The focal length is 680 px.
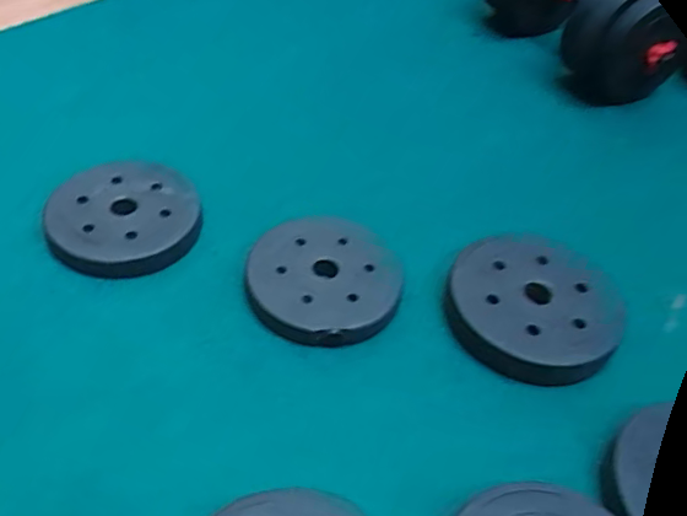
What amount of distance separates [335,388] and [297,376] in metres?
0.041

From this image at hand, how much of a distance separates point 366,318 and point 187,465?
0.754 feet

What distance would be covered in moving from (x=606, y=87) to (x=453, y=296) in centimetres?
64.8

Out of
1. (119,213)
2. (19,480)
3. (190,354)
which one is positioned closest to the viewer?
(19,480)

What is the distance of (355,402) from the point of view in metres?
0.679

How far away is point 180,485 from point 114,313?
0.207 meters

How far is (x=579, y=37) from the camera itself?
3.841ft

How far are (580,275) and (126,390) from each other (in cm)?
51.9

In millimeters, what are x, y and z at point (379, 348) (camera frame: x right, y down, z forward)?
(38, 96, 725)

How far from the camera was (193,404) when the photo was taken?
0.657m

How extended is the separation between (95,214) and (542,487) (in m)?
0.555

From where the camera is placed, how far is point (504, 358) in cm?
71.3

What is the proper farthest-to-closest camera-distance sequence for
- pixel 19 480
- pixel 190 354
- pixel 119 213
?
1. pixel 119 213
2. pixel 190 354
3. pixel 19 480

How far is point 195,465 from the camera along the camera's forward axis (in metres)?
0.620

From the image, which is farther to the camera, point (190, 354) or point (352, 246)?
point (352, 246)

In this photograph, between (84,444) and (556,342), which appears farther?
(556,342)

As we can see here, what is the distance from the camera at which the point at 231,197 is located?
1705mm

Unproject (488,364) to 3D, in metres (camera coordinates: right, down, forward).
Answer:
(0.154, 0.112, 0.722)

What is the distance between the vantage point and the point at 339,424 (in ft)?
2.178

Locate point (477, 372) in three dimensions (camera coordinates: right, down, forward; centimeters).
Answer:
(14.1, 12.0, 71.5)

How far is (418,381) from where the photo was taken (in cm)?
69.8

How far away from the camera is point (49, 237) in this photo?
759 millimetres
